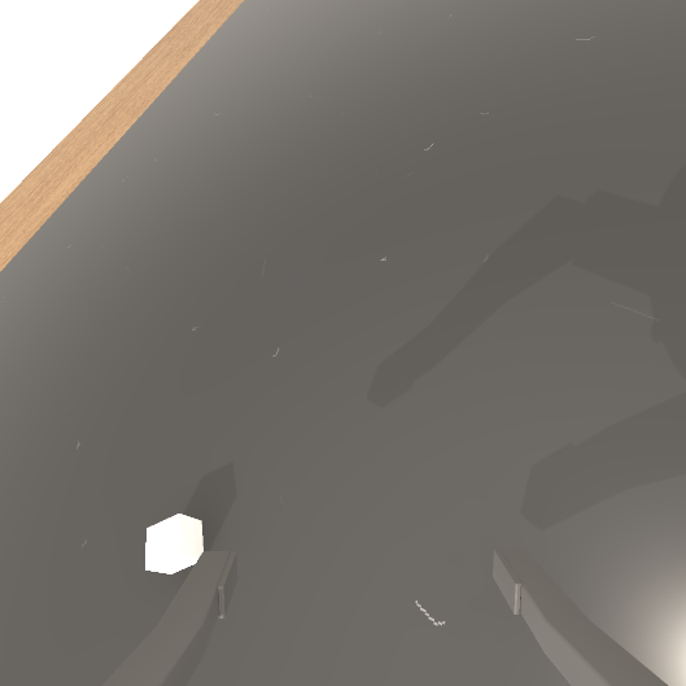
Q: Looking at this photo, would you say the block near column 174, row 544 is nearer to the camera than the spot at pixel column 672, row 3? (yes/no)
A: yes
Q: Looking at this photo, would you say the spot at pixel column 60, row 541 is nearer to the camera than the spot at pixel column 362, row 180? (yes/no)
A: yes
Q: Looking at this photo, would you say the spot at pixel column 3, row 423 is nearer to the camera than the spot at pixel column 466, row 438? (yes/no)
A: no
Q: Looking at this photo, would you say the spot at pixel column 422, row 96 is nearer to the camera than the spot at pixel column 118, row 193? (yes/no)
A: yes
